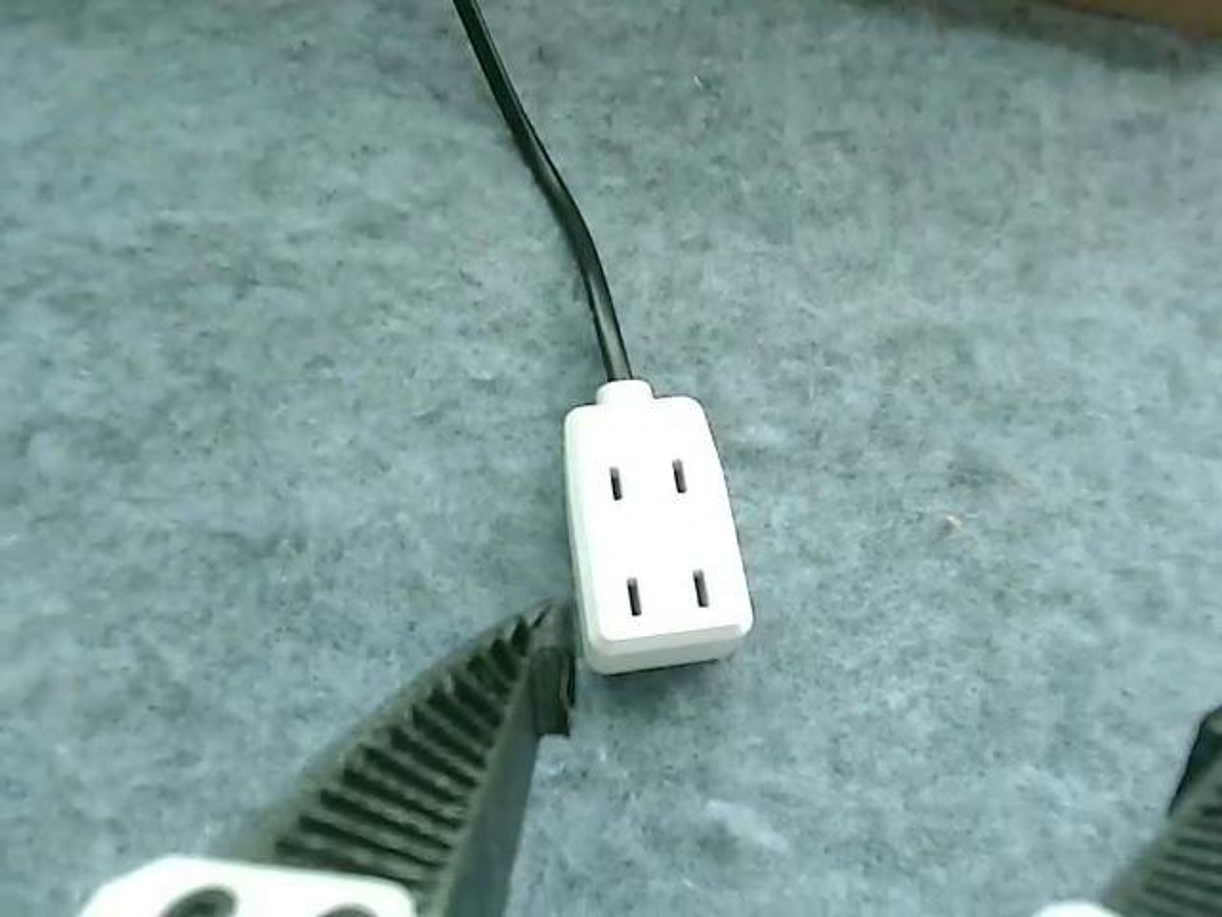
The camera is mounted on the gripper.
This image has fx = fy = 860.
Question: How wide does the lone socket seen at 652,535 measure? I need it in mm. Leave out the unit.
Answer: 30

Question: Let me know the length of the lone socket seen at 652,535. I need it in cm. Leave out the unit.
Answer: 5.7

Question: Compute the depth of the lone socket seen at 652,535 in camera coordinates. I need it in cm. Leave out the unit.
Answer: 15.6

